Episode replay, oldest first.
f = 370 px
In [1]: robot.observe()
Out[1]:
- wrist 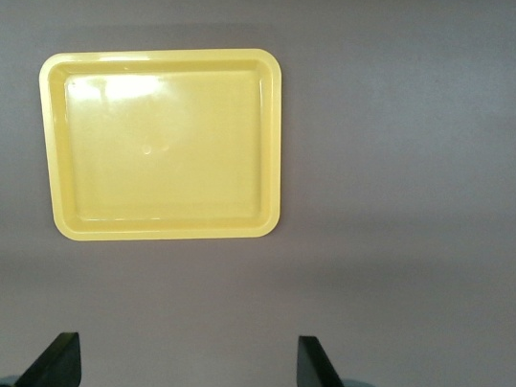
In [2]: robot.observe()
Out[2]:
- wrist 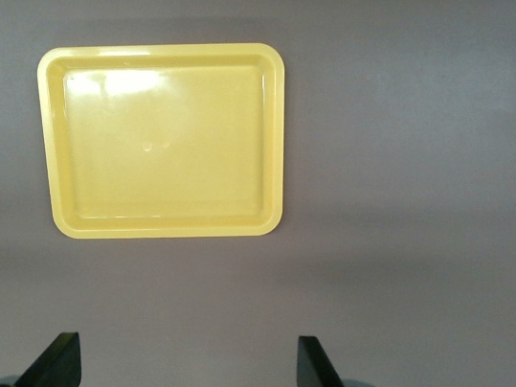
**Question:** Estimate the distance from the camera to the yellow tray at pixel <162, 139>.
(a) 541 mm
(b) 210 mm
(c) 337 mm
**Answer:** a

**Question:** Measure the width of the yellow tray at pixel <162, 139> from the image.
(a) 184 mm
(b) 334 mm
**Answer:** b

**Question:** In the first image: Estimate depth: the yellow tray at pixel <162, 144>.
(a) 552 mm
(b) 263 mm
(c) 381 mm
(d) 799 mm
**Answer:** a

